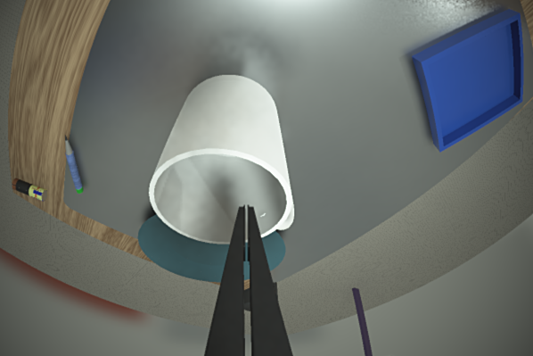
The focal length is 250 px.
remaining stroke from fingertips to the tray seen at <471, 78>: 10.8 centimetres
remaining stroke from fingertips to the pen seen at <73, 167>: 10.1 centimetres
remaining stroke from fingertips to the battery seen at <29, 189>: 9.7 centimetres
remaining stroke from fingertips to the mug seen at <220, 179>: 7.2 centimetres
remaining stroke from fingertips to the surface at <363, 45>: 11.2 centimetres
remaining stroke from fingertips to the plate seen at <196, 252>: 10.1 centimetres
